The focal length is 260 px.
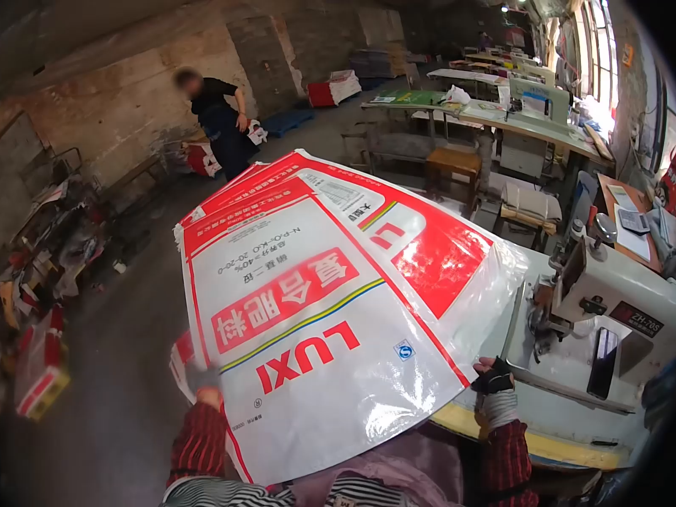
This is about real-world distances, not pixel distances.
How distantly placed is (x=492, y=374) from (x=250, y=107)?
190.04 inches

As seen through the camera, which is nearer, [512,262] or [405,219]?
[512,262]

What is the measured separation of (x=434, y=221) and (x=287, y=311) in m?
0.48

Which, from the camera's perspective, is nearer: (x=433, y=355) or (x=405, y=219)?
(x=433, y=355)

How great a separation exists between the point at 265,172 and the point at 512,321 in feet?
3.67

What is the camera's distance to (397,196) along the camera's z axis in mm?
819

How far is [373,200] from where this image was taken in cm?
81.9

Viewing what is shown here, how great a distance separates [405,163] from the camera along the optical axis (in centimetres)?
226.2

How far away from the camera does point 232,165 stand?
2.16 m

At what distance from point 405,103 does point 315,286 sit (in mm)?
1741

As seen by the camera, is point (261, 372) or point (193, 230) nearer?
point (261, 372)

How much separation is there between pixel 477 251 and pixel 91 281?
3376 millimetres

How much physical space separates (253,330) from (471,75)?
362.3cm

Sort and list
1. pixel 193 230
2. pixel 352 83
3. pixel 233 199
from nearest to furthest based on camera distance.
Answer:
pixel 193 230
pixel 233 199
pixel 352 83

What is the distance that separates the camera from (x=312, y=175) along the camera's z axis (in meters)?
1.01

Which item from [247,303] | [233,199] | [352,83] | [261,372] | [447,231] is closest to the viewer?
[261,372]

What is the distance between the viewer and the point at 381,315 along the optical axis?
53.4cm

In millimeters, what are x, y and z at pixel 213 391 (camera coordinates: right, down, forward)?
(-249, 292, 436)

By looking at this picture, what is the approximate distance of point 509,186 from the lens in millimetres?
1130

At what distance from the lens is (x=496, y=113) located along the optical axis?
4.546 ft

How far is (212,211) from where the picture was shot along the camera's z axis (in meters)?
0.96

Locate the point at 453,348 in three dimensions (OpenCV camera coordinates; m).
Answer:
(0.254, 0.204, 0.493)

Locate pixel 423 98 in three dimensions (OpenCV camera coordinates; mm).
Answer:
(714, -1207, 1709)
